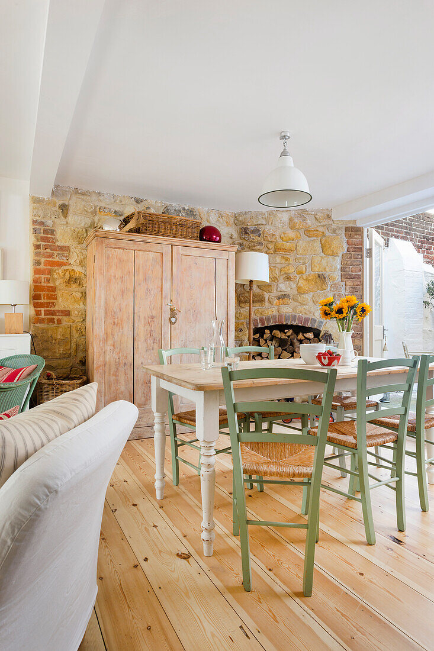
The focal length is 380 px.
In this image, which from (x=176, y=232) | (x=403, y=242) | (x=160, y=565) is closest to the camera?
(x=160, y=565)

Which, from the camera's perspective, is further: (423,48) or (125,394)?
(125,394)

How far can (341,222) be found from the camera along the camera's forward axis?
181 inches

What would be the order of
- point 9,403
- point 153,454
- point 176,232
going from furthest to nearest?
point 176,232 > point 153,454 > point 9,403

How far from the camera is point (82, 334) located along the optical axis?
3914 mm

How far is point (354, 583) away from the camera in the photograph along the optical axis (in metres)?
1.57

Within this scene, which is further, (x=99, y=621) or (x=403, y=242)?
(x=403, y=242)

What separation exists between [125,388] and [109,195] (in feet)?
6.75

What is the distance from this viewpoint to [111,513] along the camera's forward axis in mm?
2178

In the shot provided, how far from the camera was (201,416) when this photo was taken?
70.9 inches

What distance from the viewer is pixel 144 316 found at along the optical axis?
3.69 metres

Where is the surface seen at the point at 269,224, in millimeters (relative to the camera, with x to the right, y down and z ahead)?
(632, -1232, 4648)

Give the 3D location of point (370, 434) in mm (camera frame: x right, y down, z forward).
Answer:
(830, 588, 2074)

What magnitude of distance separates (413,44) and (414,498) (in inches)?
99.8

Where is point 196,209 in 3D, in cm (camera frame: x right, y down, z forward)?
(-25, -138, 455)

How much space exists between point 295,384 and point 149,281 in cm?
210

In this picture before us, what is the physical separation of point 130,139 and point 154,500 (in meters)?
2.58

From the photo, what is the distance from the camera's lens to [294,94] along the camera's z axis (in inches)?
93.3

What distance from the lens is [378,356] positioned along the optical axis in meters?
4.62

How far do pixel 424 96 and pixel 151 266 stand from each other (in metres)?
2.49

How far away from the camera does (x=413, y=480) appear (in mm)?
2609

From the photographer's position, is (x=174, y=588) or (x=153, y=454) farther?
(x=153, y=454)

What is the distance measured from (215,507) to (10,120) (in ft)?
9.41
